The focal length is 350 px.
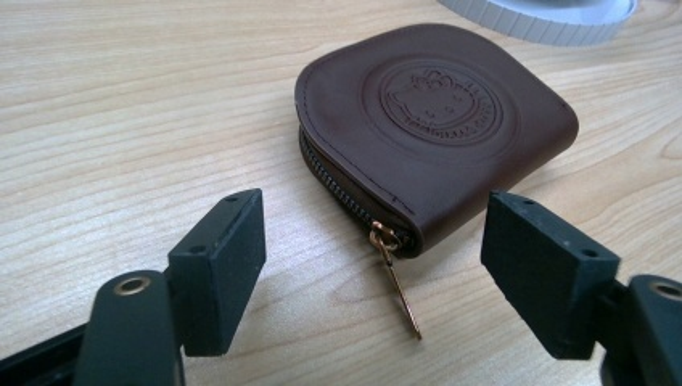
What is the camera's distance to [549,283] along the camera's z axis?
72 millimetres

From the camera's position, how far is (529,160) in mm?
132

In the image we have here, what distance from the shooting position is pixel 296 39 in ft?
0.633

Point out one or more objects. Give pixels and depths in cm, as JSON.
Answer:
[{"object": "brown leather coin pouch", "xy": [438, 121], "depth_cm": 13.0}]

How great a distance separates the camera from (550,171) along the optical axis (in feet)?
0.536

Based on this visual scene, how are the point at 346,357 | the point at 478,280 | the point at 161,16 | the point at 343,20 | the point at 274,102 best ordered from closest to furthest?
the point at 346,357
the point at 478,280
the point at 274,102
the point at 161,16
the point at 343,20

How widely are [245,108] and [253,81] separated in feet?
0.062

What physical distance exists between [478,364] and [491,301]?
0.074 ft

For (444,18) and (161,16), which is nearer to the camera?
(161,16)

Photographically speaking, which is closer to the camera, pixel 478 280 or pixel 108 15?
pixel 478 280

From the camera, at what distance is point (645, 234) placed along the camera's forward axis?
15.0cm

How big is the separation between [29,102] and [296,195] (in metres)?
0.117

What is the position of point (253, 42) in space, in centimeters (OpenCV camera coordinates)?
(-4.7, -8.0, 18.5)

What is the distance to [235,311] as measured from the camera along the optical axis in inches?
3.01

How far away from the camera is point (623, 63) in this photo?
22.9cm

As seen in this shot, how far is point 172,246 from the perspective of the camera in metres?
0.117

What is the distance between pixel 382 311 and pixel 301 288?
1.09 inches

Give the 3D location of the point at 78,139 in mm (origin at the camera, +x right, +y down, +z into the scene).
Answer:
(-103, -21, 135)
